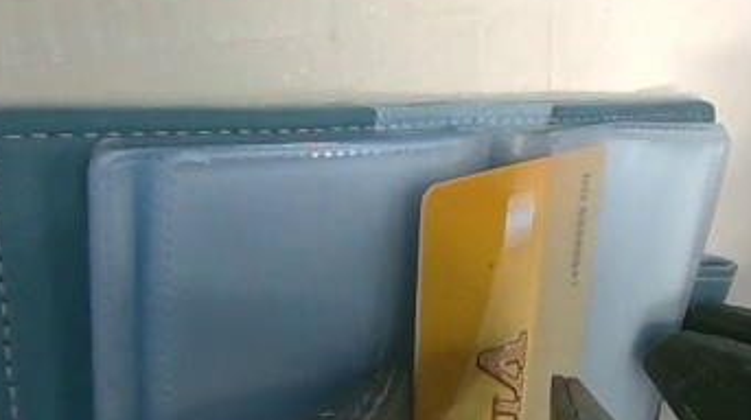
lateral move to align with the orange card @ [487, 348]: right: 0.4 centimeters
the orange card @ [487, 348] distance along gripper axis: 1.4 centimeters
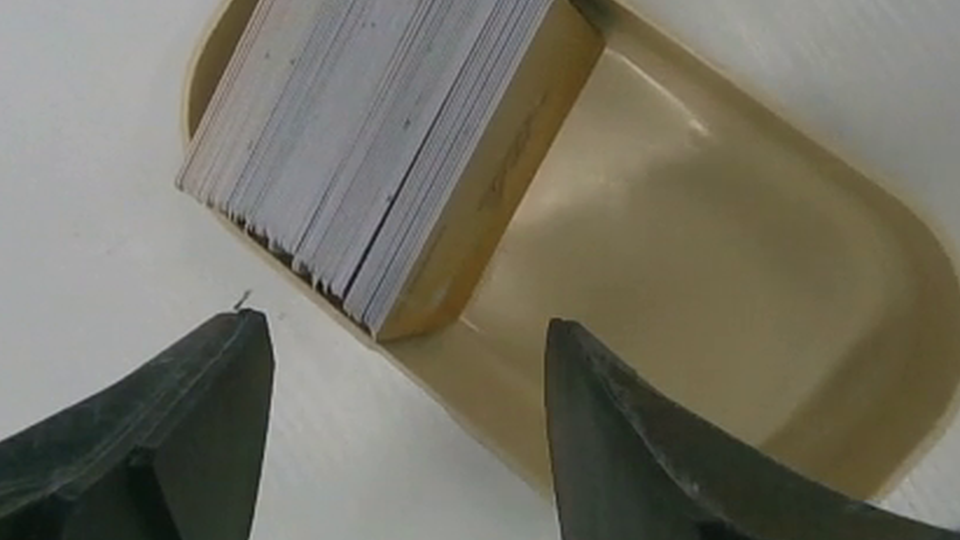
lateral move to align with the credit cards @ [377, 92]: left: 0.9 centimeters
the tray @ [774, 267] distance along gripper axis: 5.8 centimeters
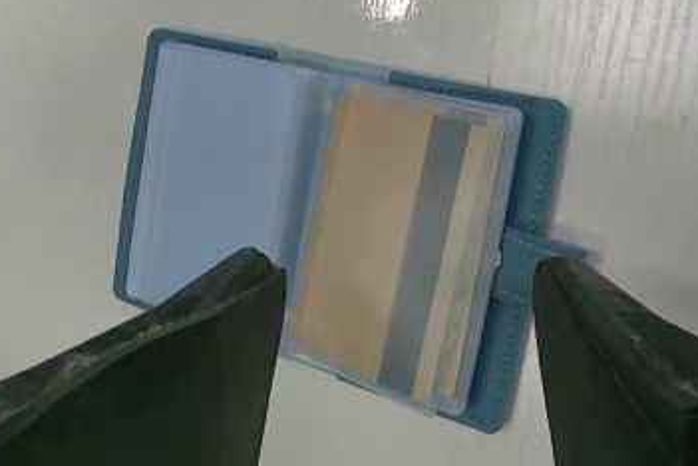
lateral move to align with the holder @ [215, 170]: left: 6.8 centimeters
the tan-orange card @ [374, 249] distance along gripper axis: 5.9 centimeters
